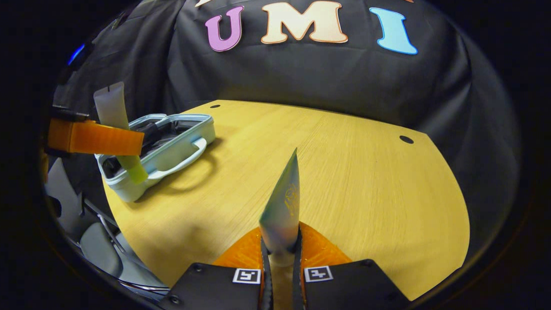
The point at (327, 164) and the point at (385, 222): which one is nearer to the camera?
A) the point at (385, 222)
B) the point at (327, 164)
Answer: A
The point at (374, 181) and the point at (302, 130): which one is nearer to the camera?
A) the point at (374, 181)
B) the point at (302, 130)
Answer: A
The point at (325, 258) and the point at (211, 238): which one is nearer to the camera?
A) the point at (211, 238)
B) the point at (325, 258)
Answer: B
depth from camera for the point at (243, 138)
A) 212 millimetres
B) 99 millimetres
C) 453 millimetres
Answer: C
